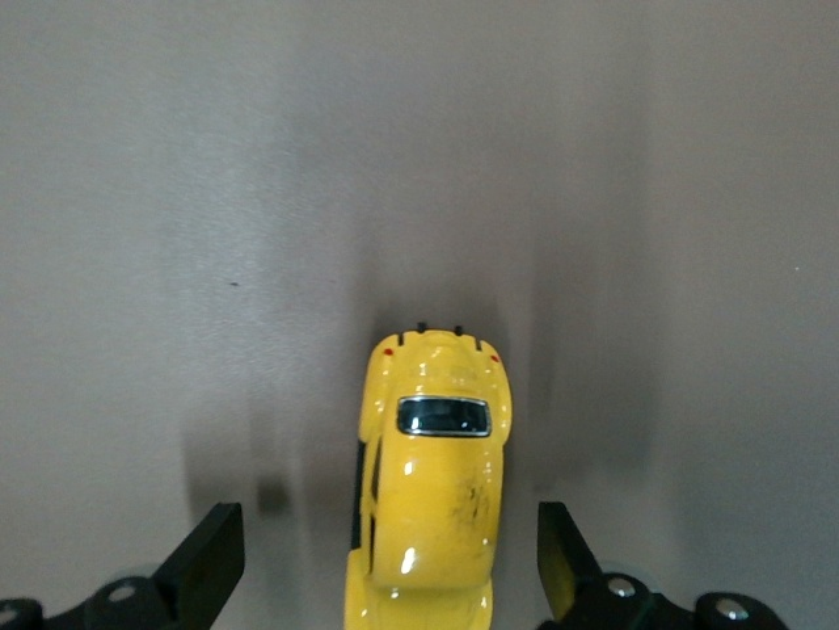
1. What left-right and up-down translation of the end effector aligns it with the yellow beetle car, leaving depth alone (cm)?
Needs 1.4 cm right and 4.3 cm up to point at the yellow beetle car.
